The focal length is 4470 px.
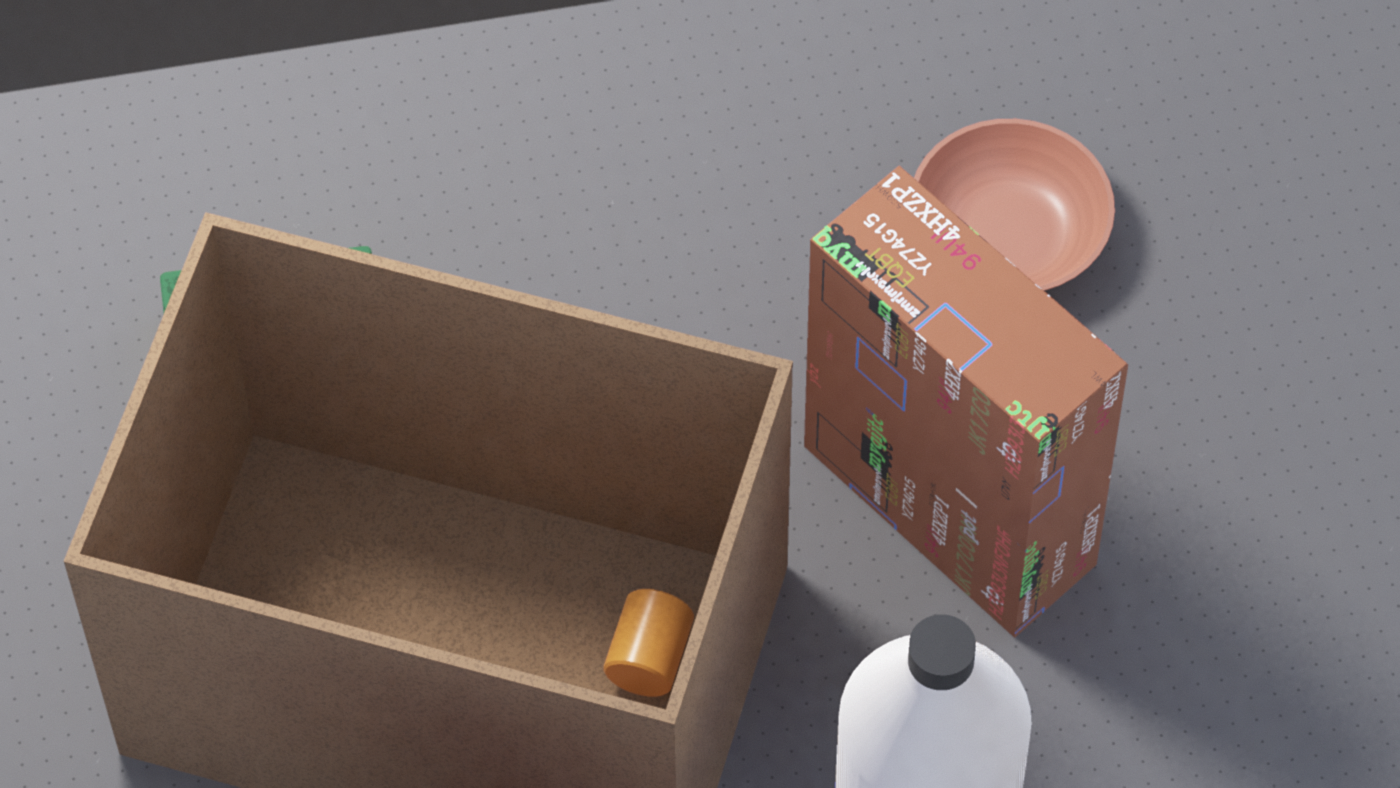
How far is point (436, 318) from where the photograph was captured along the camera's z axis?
2.210m

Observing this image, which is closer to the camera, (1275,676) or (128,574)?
(128,574)

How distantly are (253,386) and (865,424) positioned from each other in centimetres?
32.1

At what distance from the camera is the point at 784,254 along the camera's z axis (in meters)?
2.439

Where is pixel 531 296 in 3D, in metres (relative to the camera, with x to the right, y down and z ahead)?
(-0.082, -0.047, 2.173)

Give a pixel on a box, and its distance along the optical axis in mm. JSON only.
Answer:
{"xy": [959, 400], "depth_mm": 2179}

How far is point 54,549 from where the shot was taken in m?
2.354

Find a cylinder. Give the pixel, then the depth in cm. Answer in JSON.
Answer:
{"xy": [648, 642], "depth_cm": 228.3}

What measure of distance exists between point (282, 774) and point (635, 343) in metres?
0.293

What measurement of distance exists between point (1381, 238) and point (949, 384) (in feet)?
1.228

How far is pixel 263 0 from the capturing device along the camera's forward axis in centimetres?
350.6

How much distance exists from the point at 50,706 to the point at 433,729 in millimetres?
263

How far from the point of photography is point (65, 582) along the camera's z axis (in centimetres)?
234.5

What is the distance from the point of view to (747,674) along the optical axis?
7.519 ft

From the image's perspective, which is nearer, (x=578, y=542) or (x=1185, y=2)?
(x=578, y=542)

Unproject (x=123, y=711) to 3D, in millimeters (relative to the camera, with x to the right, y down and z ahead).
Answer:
(-289, 159, 2245)

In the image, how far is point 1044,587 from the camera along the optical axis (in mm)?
2304

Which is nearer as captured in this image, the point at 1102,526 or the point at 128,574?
the point at 128,574

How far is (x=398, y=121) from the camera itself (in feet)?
8.143
